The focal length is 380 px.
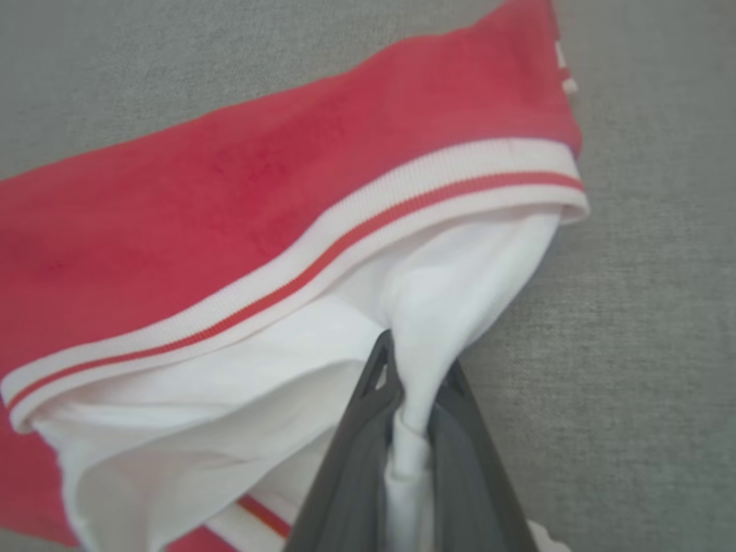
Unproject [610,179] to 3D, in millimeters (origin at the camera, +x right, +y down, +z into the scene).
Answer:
(67, -27, 100)

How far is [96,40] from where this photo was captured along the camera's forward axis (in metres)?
0.213

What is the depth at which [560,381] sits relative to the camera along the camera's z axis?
3.43 inches

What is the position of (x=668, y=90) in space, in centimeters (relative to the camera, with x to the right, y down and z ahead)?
(8.8, -5.5, 10.5)

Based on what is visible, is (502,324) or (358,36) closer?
(502,324)

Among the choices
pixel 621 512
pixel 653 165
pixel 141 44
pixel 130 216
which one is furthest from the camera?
pixel 141 44

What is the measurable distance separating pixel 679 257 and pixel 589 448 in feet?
0.175

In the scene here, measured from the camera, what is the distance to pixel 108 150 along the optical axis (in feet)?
0.536

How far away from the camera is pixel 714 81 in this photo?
0.102 meters

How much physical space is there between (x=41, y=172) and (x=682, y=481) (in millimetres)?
246

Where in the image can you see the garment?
(223, 191)

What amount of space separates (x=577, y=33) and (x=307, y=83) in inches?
3.63

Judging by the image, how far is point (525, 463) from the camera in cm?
8.4

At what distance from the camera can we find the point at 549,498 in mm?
80

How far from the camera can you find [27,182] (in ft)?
0.565

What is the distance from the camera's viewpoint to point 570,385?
3.40 inches

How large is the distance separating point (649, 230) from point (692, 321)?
2.5 cm

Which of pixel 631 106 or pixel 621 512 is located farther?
pixel 631 106
